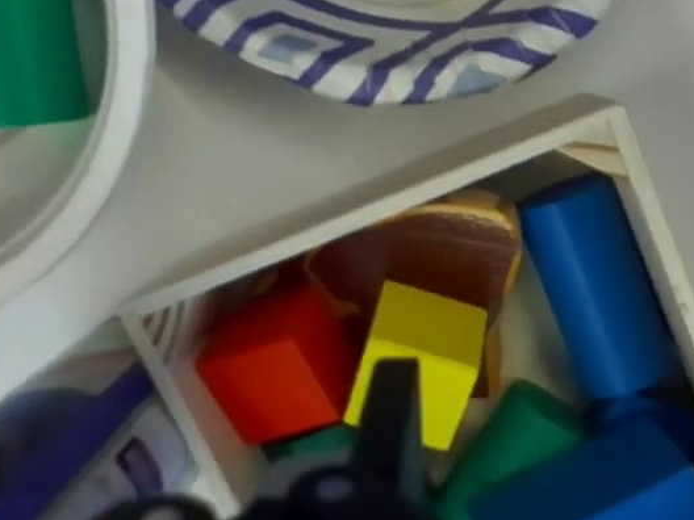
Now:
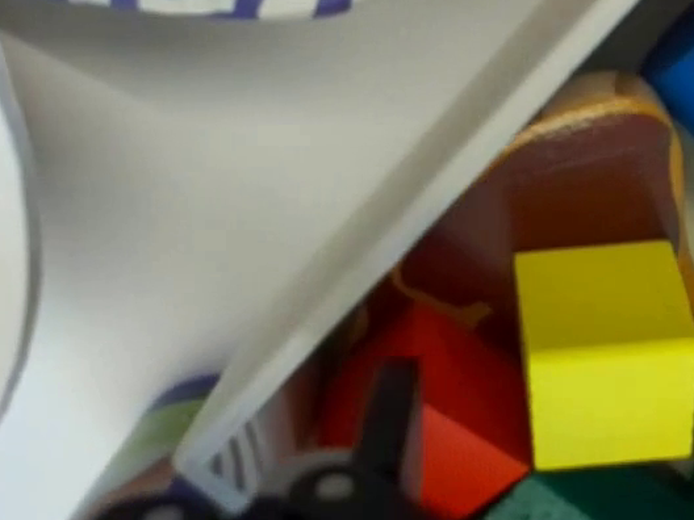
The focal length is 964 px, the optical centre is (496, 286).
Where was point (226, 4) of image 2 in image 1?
[295, 74]
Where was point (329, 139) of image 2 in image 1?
[313, 180]
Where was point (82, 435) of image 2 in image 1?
[43, 324]
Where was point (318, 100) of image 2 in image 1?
[317, 152]
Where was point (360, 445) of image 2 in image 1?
on the gripper
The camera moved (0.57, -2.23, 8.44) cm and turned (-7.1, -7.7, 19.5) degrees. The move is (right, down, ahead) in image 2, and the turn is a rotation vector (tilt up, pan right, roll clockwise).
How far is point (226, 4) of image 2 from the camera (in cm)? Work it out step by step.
In image 1: (295, 74)
Lens distortion: small
With the camera's turn undone = (295, 74) rotated by (7.1, 7.7, -19.5) degrees = (341, 13)
Shift in x = 341 - 226 = 115 px
Pixels from centre = 341 - 496 = -155 px
Depth = (focal length * move right - pixels from centre * move ahead) / shift = (964 * 0.57 - (-155) * 8.44) / 115 = (549.48 - (-1308.2)) / 115 = 1857.68 / 115 = 16.2 cm
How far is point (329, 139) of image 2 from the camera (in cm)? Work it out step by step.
In image 1: (313, 180)
Lens distortion: small
With the camera's turn undone = (313, 180) rotated by (7.1, 7.7, -19.5) degrees = (395, 108)
Shift in x = 395 - 329 = 66 px
Pixels from centre = 395 - 496 = -101 px
Depth = (focal length * move right - pixels from centre * move ahead) / shift = (964 * 0.57 - (-101) * 8.44) / 66 = (549.48 - (-852.44)) / 66 = 1401.92 / 66 = 21.2 cm
